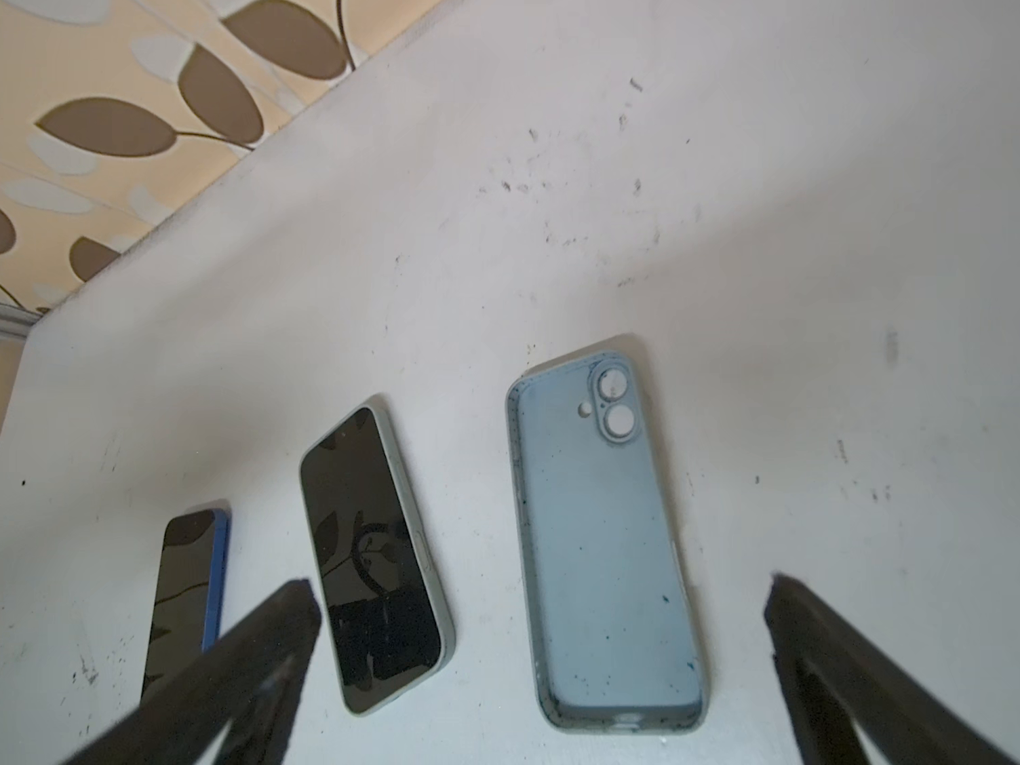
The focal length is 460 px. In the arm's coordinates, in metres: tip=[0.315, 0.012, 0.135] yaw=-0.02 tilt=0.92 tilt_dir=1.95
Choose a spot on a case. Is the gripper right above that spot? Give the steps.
Case: at (599, 548)
Spot straight below the gripper: (665, 572)
Offset right in the image ~ -0.029 m
Offset up in the image ~ 0.008 m
Image right, in the arm's axes = (cos(yaw), sin(yaw)) = (cos(-0.02), sin(-0.02)) = (1.000, -0.020)
Image up, in the arm's axes = (-sin(yaw), cos(yaw)) = (0.020, 1.000)
Move = offset right * image right + offset up * image up = -0.029 * (1.000, -0.020) + 0.008 * (0.020, 1.000) = (-0.029, 0.009) m
Target = tip + move = (0.315, 0.012) + (-0.029, 0.009) = (0.286, 0.021) m
Distance to move = sqrt((-0.029)**2 + 0.009**2) = 0.030 m
Lined up (within 0.02 m)? 0.030 >= 0.02, so no
